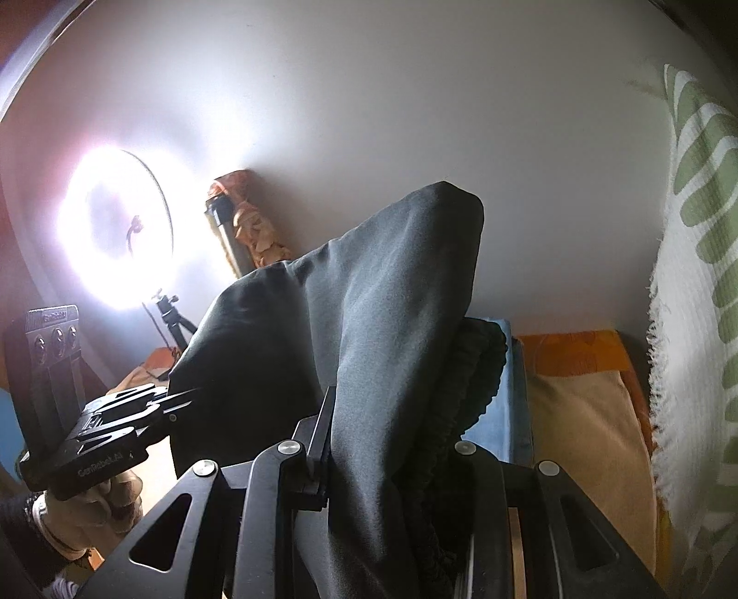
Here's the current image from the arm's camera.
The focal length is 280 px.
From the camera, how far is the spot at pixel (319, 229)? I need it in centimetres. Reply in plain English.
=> It's 36.1 cm away.
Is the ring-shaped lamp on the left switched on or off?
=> The ring-shaped lamp is switched on and glowing brightly.
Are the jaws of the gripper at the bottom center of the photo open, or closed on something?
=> The gripper's jaws are closed on a piece of dark grey fabric.
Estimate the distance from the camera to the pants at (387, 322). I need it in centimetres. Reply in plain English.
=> The depth is 9.1 cm.
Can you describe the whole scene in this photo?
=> A black gripper in the foreground holds up a dark grey fabric item with a gathered edge, while a gloved hand holds another black gripper device on the left. Behind them are a bright ring light, a plain pale wall, and blue and tan cloths on a surface. A white and green patterned textile with a fringed edge hangs on the right.
